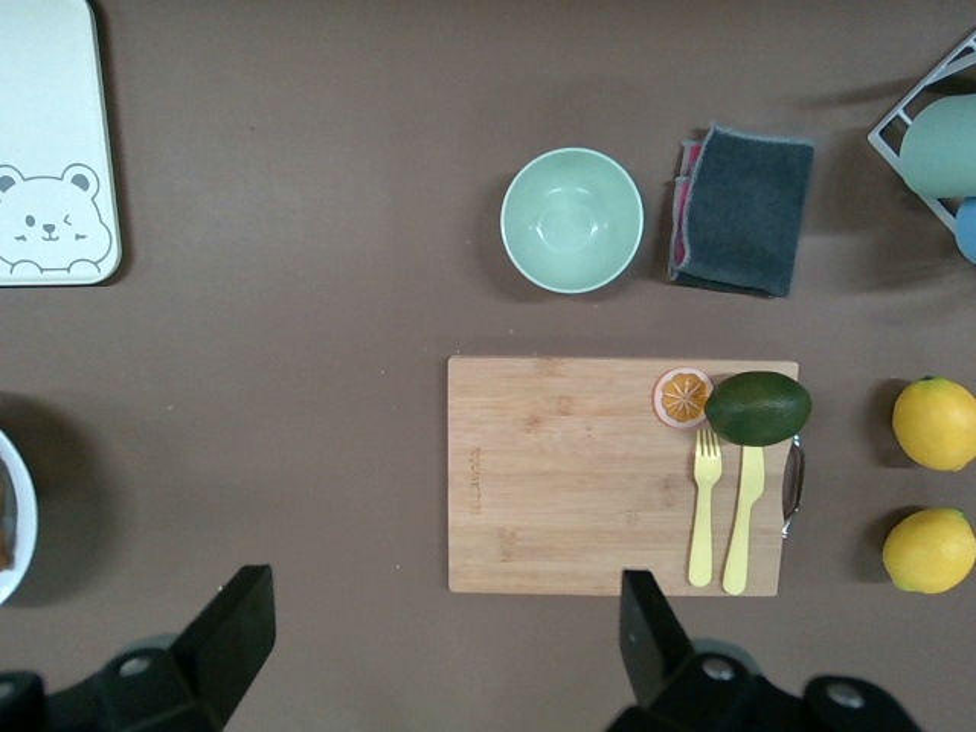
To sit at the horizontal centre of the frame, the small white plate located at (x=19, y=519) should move right.
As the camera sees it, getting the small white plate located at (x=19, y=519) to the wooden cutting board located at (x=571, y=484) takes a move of 0.53 metres to the right, 0.03 metres up and 0.01 metres forward.
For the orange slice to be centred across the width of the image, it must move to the left.
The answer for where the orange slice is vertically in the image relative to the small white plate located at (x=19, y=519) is up.
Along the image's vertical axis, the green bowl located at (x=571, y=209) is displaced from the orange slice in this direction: up.
